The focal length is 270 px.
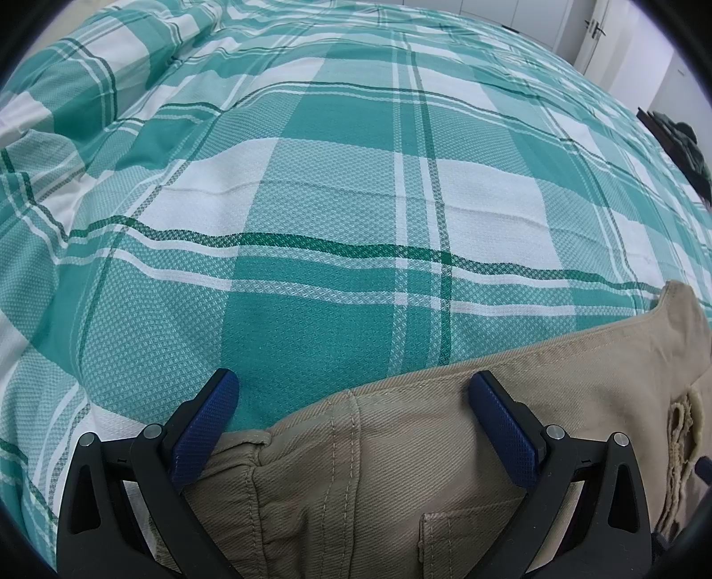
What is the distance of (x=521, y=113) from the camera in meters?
0.197

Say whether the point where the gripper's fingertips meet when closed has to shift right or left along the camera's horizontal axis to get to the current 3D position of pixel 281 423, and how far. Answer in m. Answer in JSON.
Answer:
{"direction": "left", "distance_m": 0.025}

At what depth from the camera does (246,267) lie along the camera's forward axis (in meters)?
0.111

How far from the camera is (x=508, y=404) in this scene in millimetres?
73

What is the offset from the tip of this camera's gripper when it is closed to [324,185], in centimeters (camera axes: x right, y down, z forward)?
(-1.4, -9.1, 0.3)

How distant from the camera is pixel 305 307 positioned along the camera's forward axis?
10.7cm

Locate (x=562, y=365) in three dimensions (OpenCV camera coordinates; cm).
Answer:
(9.4, 3.2, 9.2)

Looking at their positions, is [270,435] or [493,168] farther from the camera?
[493,168]

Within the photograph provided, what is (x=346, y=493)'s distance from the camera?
6.6cm

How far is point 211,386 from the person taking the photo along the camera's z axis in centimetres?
8.1

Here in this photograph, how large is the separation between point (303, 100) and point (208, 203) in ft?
0.388

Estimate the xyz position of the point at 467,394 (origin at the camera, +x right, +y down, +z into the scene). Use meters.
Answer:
(0.044, 0.039, 0.094)

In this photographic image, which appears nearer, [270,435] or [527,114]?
[270,435]

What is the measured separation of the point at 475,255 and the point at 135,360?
161 millimetres

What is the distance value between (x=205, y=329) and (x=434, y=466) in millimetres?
98

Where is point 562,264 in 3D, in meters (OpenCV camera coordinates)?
(0.122, -0.017, 0.123)

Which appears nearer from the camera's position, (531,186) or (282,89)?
(531,186)

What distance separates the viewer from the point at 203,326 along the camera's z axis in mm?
98

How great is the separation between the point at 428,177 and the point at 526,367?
0.365 ft

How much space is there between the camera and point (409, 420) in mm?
86

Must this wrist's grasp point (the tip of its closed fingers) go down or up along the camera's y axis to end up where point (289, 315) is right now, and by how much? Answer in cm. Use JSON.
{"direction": "up", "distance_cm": 2.7}

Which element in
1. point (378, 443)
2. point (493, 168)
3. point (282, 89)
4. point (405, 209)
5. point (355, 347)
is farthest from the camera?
point (282, 89)

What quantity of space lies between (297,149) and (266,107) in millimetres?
72

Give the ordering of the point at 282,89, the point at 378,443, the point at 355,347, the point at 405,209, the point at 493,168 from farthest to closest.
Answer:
1. the point at 282,89
2. the point at 493,168
3. the point at 405,209
4. the point at 355,347
5. the point at 378,443

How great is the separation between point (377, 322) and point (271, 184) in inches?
3.56

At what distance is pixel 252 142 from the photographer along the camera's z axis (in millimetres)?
150

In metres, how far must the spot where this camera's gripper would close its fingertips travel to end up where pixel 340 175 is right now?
0.099
